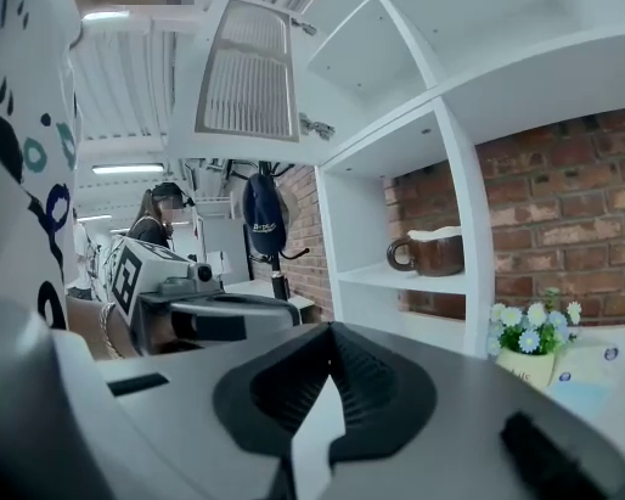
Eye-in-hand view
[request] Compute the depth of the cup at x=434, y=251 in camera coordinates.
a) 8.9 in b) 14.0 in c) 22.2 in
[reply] a
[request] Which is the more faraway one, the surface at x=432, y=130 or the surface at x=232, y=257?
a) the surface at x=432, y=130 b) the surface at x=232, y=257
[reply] b
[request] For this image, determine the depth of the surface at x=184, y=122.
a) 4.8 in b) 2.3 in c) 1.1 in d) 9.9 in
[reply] d
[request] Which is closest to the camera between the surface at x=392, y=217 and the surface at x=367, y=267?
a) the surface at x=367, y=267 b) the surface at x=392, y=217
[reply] a
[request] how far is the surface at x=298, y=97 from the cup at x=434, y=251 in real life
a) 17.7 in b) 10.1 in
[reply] a
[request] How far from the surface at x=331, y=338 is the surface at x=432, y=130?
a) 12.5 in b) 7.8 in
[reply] a
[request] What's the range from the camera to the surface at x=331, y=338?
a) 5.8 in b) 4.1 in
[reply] b
